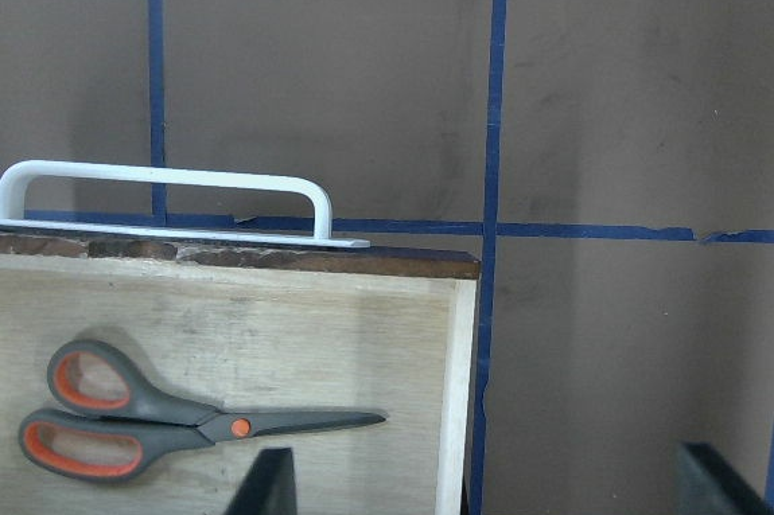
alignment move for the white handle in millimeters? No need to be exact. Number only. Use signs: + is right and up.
-218, 72
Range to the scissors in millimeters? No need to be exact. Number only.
348
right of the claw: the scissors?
No
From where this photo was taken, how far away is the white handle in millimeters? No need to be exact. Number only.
310
